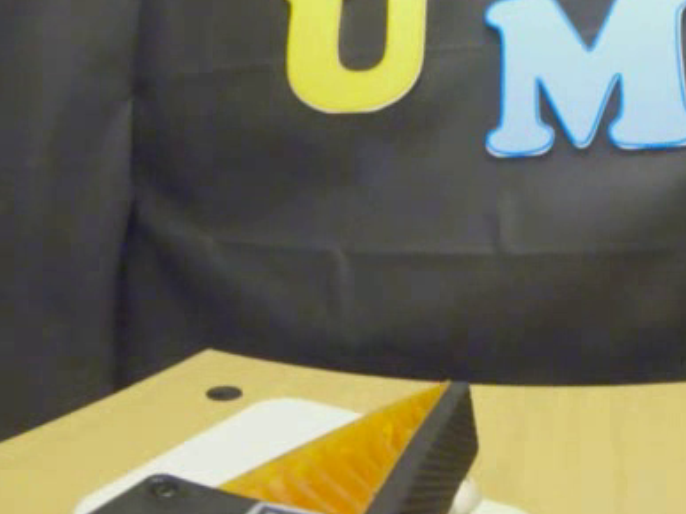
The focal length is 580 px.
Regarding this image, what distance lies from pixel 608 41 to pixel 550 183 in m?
0.227

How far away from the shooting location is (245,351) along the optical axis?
3.210 ft

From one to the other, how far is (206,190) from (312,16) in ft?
1.179

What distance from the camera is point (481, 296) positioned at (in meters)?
0.759

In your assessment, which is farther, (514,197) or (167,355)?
(167,355)

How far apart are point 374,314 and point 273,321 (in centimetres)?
18.8

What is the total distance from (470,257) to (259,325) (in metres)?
0.394

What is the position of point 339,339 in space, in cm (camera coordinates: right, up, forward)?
(-1.3, -14.2, 88.2)

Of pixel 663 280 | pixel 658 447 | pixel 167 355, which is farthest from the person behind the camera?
pixel 167 355

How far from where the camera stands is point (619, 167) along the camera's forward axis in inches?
25.18

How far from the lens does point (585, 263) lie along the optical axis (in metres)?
0.685

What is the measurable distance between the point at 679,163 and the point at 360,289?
1.610 ft

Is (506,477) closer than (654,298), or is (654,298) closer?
(506,477)

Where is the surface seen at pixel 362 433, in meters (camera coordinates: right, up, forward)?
(0.001, -0.042, 0.117)

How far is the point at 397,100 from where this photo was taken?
0.756 meters

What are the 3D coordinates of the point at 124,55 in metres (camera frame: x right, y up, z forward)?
(-0.443, 0.365, 0.959)

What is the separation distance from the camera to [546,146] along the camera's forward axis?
67.7cm

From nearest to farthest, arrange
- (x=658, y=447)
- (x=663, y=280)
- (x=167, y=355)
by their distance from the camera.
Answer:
(x=658, y=447) → (x=663, y=280) → (x=167, y=355)

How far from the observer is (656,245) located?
640 millimetres

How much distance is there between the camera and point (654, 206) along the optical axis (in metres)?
0.630

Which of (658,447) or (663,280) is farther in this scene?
(663,280)

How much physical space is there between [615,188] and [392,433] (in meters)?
0.642

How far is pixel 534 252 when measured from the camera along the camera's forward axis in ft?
2.335
